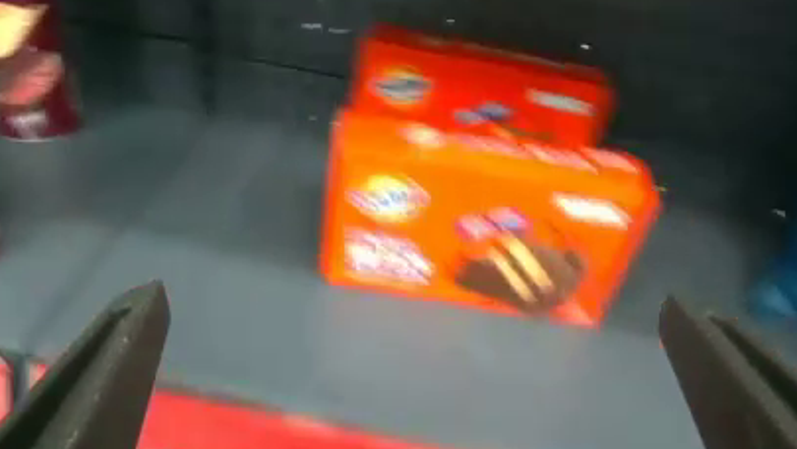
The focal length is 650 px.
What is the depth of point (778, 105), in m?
0.43
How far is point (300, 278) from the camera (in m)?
0.39
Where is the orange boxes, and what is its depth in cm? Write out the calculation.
Location: (485, 219)
Endpoints: (328, 194), (639, 245)
Apparent span = sqrt((639 - 328)^2 + (245 - 194)^2) = 315 px
Real span ≈ 16.5 cm
Depth = focal length * real span / apparent span = 650 * 16.5 / 315 = 34.0 cm
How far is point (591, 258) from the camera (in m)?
0.35
